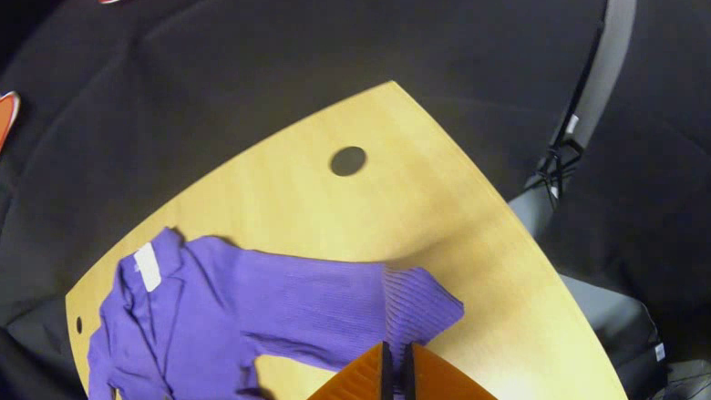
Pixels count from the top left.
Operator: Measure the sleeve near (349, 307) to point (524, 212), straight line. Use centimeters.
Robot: 99.4 cm
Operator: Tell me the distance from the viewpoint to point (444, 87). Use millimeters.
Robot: 483 mm
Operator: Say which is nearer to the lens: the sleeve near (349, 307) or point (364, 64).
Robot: The sleeve near (349, 307)
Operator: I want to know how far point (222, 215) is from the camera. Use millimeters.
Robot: 435 mm
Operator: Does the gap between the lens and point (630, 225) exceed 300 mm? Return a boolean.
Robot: True
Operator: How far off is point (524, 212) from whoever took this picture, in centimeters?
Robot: 102.2 cm
